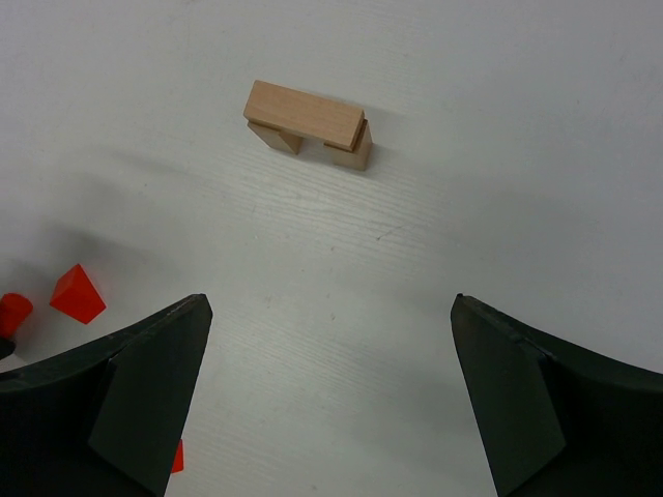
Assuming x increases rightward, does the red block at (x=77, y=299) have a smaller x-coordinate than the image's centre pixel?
yes

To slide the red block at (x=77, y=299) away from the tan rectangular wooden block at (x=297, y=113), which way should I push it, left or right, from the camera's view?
left

